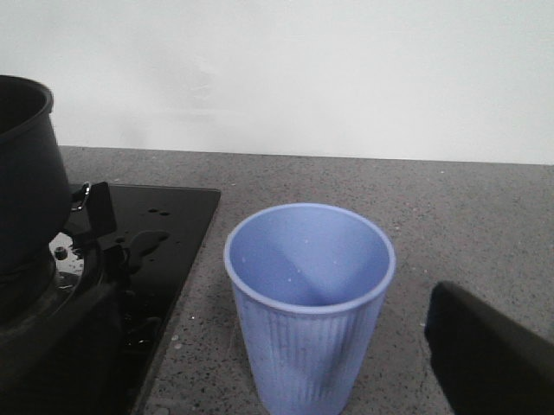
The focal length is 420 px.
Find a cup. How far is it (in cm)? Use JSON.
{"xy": [310, 265], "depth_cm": 25.3}
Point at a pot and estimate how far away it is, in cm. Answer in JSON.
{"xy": [35, 194], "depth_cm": 25.7}
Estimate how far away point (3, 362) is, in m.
0.070
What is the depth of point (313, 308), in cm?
17.3
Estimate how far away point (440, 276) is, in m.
0.344
